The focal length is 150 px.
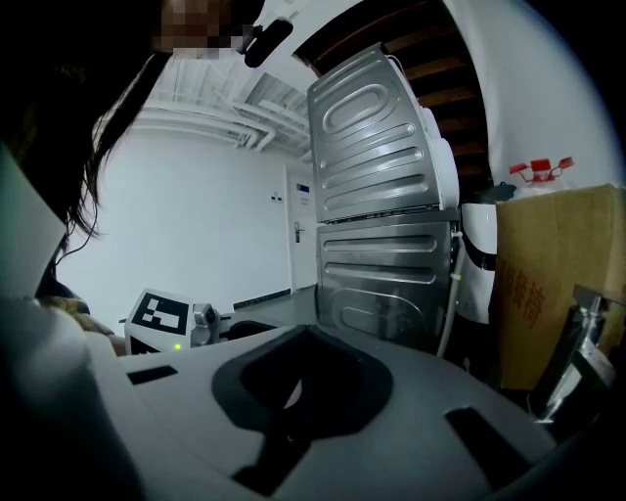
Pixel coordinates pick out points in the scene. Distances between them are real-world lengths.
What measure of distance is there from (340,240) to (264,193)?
1731mm

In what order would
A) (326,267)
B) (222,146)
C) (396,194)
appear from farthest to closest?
(222,146), (326,267), (396,194)

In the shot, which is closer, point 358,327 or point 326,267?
point 358,327

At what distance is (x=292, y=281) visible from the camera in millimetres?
2239

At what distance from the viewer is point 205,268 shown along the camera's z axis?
146.7cm

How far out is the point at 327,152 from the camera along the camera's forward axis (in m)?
0.548

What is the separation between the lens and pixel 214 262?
1.531 m

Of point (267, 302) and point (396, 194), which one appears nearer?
point (396, 194)

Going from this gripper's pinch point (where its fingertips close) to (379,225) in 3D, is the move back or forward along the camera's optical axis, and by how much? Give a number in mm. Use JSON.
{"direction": "forward", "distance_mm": 338}

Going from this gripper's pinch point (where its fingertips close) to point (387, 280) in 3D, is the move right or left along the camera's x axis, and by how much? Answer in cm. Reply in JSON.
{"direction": "right", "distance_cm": 25.0}

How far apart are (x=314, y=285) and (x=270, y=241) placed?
1099mm

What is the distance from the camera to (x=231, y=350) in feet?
0.213

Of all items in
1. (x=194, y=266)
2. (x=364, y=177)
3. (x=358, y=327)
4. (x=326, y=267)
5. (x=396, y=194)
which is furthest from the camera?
(x=194, y=266)

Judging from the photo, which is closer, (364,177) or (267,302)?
(364,177)

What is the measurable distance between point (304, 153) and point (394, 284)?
2.603m

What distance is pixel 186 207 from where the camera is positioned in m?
1.300

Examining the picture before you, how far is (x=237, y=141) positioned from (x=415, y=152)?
6.734 feet

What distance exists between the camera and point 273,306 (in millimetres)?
1778

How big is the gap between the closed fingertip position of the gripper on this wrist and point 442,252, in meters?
0.417

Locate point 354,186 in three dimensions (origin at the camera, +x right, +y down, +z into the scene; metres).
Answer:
(0.151, -0.233, 0.488)

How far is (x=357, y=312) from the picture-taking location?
523 millimetres

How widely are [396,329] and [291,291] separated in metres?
1.931

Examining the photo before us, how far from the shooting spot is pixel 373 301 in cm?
47.8

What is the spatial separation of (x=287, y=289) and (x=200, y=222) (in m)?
1.460

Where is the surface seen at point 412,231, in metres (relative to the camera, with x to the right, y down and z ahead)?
(0.287, -0.060, 0.373)

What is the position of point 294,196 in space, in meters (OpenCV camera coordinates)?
(-0.267, -0.885, 2.240)

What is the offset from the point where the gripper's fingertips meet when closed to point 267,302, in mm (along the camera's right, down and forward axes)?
(-592, 632, 1795)
